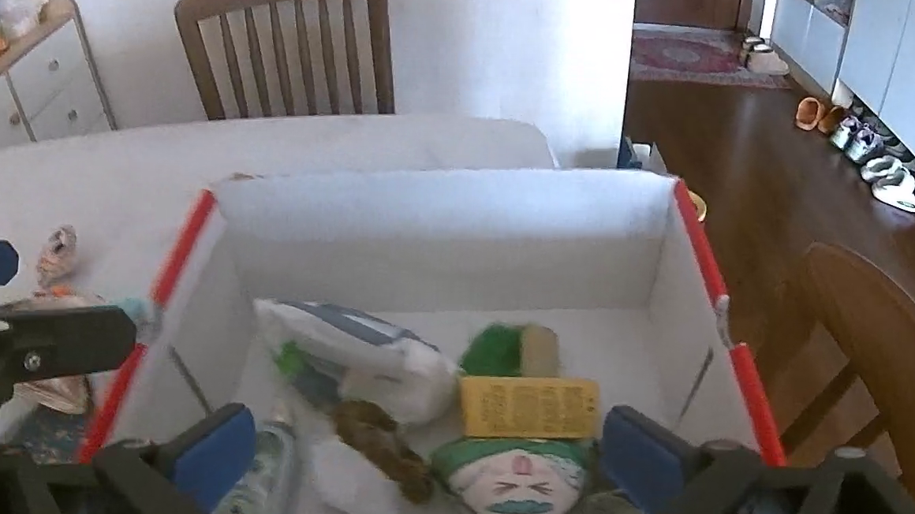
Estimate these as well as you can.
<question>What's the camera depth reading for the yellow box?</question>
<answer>283 mm</answer>
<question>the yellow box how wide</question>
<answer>30 mm</answer>
